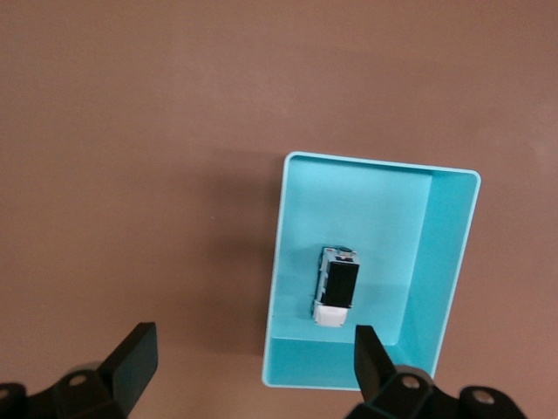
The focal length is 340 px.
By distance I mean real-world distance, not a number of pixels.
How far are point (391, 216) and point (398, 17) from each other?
283mm

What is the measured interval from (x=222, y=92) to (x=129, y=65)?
13.2 cm

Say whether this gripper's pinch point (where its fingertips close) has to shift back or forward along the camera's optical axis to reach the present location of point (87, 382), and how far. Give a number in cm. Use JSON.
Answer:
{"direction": "back", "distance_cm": 5.9}

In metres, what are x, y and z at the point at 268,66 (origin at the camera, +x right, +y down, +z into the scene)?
(-0.017, -0.201, 0.469)

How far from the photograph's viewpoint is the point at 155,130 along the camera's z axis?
480 millimetres

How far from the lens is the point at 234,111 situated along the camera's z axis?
480 mm

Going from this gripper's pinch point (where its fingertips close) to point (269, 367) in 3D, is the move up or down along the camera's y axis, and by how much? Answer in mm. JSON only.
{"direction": "down", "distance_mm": 163}

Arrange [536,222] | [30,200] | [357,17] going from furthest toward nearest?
[536,222]
[30,200]
[357,17]

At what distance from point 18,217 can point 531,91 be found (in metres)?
0.78

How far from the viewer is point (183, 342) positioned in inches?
21.67

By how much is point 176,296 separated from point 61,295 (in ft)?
0.59

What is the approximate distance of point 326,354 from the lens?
52.7 cm

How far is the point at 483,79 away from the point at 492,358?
463mm

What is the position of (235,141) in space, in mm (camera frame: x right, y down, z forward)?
(-66, -100, 488)

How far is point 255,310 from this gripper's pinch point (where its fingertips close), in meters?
0.39

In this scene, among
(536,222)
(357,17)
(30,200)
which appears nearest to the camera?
(357,17)

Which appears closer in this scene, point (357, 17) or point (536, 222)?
point (357, 17)

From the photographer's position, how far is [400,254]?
53.6 cm

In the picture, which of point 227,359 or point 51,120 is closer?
point 51,120

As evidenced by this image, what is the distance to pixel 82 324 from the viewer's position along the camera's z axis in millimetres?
537

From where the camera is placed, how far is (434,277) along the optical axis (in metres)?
0.48

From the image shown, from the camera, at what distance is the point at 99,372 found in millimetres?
114

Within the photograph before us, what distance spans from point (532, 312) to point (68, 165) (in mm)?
775

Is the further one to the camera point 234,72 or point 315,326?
point 315,326

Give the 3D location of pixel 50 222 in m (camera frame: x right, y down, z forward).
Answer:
(-0.346, 0.017, 0.501)

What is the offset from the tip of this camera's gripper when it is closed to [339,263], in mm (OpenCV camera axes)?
(92, 13, 306)

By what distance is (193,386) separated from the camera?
1.863 feet
